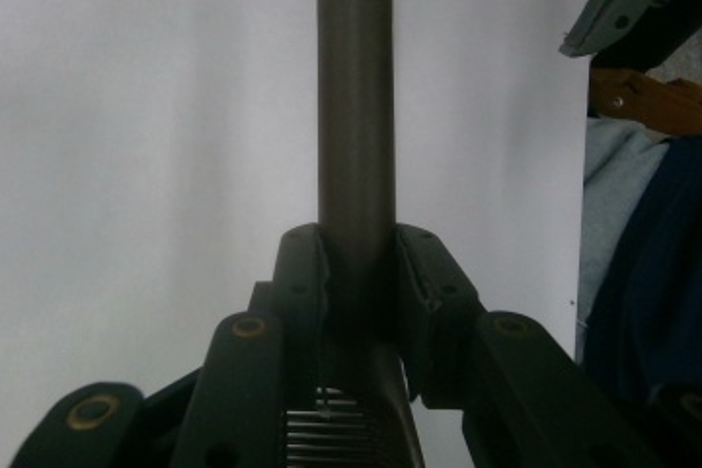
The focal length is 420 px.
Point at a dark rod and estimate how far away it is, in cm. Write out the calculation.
Pixel: (357, 184)
Endpoints: (320, 166), (392, 166)
Span in the image = 392 - 320 = 72 px
True span ≈ 1.4 cm
Distance from the camera = focal length · true span / span in the image = 420 · 1.4 / 72 = 8.2 cm
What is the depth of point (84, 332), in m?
0.160
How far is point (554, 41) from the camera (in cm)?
20.4
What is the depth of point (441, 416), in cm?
16.7
